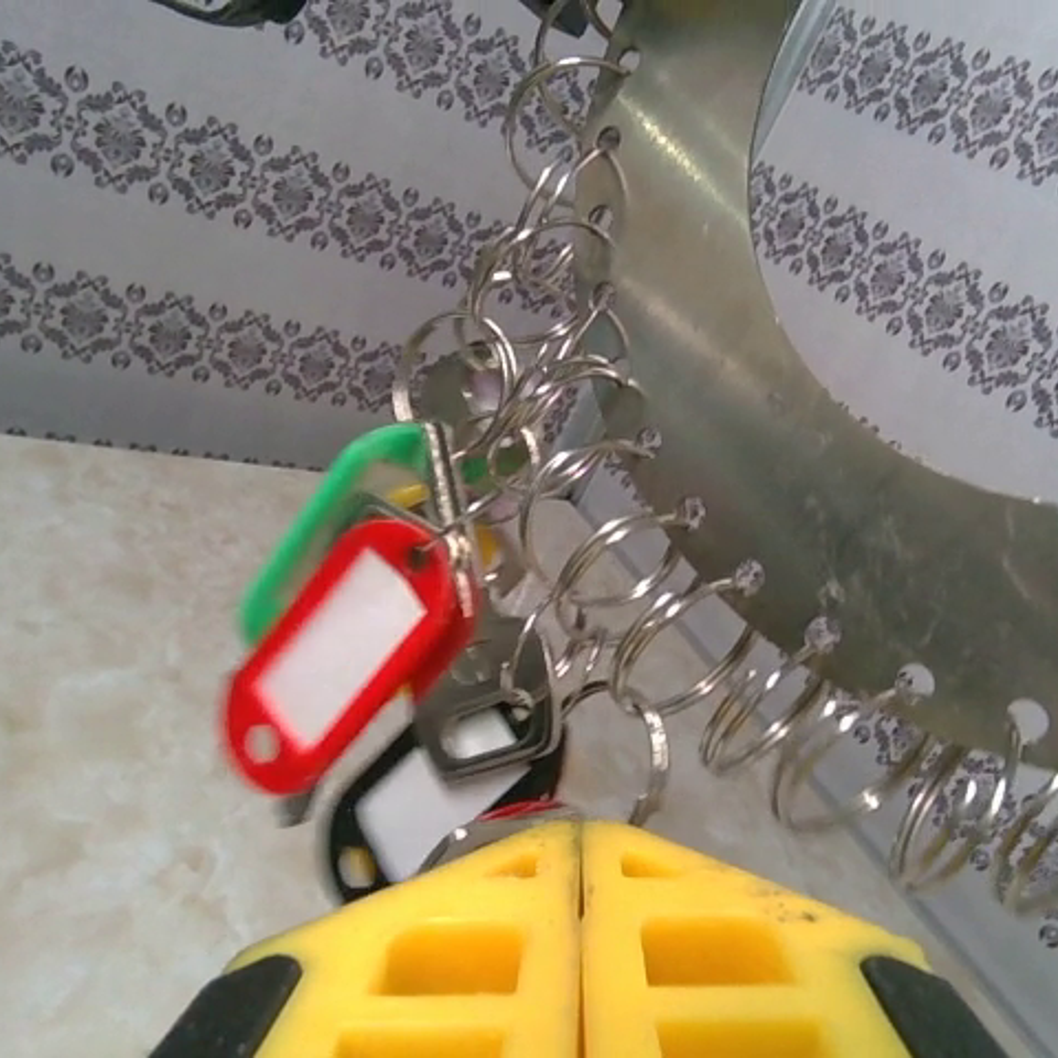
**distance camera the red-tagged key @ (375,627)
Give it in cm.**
12.2 centimetres

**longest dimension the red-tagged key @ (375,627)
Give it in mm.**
45 millimetres

